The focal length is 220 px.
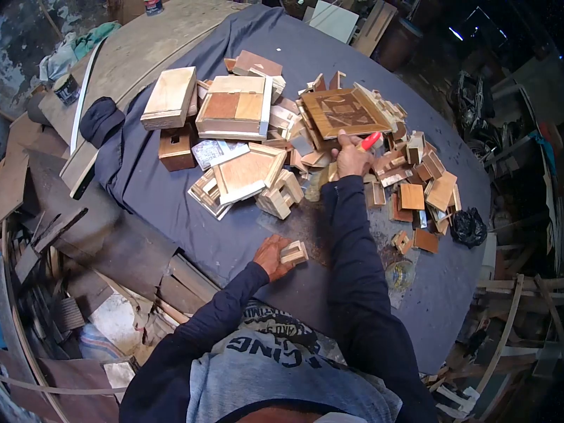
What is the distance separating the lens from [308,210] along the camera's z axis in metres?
0.615

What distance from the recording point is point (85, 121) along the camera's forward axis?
1.486 feet

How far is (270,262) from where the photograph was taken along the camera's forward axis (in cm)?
44.8

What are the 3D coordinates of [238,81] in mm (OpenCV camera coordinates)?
(-117, -369, 523)

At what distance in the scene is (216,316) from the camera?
370mm

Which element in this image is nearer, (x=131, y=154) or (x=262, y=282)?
(x=262, y=282)

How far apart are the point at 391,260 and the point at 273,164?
0.493 metres

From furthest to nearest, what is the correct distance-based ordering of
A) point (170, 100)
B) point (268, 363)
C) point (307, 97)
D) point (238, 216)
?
1. point (238, 216)
2. point (307, 97)
3. point (170, 100)
4. point (268, 363)

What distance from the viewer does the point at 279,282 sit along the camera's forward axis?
0.561 m

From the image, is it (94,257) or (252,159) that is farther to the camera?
(94,257)

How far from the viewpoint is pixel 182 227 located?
0.528 metres

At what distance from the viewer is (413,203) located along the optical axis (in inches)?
23.29

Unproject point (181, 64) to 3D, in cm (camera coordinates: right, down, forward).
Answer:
(-35.8, -54.4, 59.6)

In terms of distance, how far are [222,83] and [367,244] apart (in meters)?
0.541

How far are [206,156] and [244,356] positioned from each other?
466 mm

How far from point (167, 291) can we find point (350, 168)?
3.657ft

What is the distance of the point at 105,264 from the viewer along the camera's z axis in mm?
779

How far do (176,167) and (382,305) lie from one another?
56.0 cm

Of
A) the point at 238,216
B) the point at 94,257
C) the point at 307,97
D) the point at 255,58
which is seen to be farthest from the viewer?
the point at 94,257

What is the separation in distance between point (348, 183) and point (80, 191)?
760 millimetres

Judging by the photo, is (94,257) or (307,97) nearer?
(307,97)

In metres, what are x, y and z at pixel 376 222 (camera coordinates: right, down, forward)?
(0.311, 0.036, 0.659)

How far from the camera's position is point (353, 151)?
0.356 m
